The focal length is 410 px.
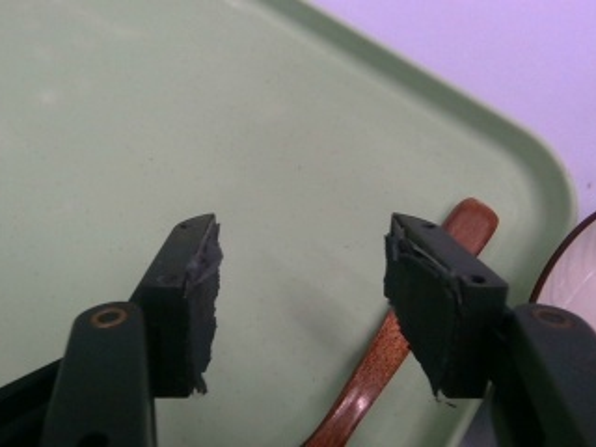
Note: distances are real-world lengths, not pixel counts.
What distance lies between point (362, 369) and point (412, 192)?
73 mm

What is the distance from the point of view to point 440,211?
0.163 m

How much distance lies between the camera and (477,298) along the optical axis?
7.2 cm

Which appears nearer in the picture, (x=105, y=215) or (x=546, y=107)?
(x=105, y=215)

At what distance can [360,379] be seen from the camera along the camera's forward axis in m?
0.128

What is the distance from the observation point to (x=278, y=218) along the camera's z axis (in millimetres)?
156

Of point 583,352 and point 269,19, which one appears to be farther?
point 269,19

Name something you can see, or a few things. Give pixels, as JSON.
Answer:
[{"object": "wooden spoon", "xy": [397, 336]}]

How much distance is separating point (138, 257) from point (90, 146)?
5.6 centimetres

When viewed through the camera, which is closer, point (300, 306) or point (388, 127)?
point (300, 306)

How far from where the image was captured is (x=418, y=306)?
0.086m

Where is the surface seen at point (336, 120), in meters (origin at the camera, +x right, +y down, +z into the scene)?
(0.016, -0.045, 0.177)

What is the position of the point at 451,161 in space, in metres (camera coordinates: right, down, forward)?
(0.063, -0.026, 0.172)

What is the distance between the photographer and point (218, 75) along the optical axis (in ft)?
0.597

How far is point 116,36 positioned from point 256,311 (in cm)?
14.8

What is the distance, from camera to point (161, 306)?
0.069 metres

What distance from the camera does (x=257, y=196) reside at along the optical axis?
0.523 feet

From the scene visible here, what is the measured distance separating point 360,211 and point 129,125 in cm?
10.3
